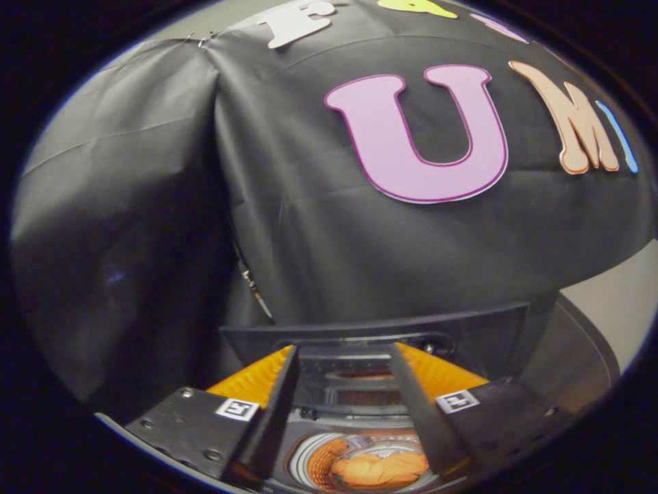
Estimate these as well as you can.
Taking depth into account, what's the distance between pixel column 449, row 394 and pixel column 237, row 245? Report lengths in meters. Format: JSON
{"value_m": 0.451}
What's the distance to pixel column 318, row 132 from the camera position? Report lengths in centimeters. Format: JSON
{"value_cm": 36.6}
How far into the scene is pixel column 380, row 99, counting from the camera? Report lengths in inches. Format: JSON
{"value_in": 11.8}
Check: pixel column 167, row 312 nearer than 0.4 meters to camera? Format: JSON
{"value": true}
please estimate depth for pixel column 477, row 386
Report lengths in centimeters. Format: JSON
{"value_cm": 5.9}
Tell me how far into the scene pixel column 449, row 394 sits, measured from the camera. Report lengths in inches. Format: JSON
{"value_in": 2.4}
